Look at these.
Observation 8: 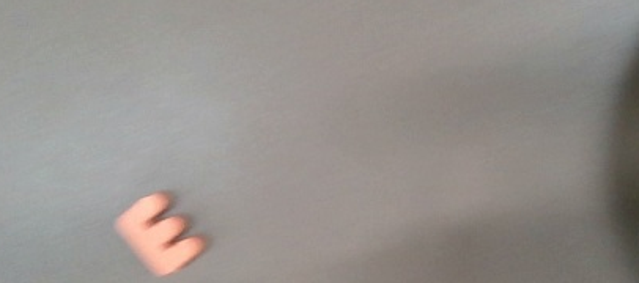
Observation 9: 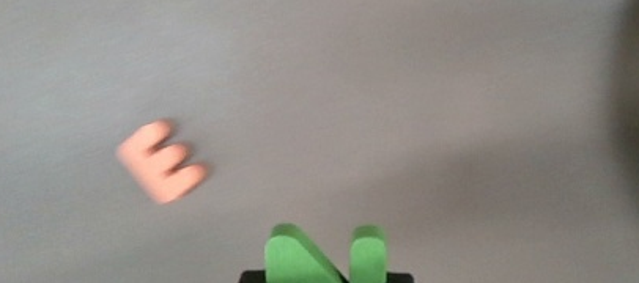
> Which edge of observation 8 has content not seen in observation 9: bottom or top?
top
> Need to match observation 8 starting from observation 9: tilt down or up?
up
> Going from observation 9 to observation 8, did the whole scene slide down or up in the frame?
down
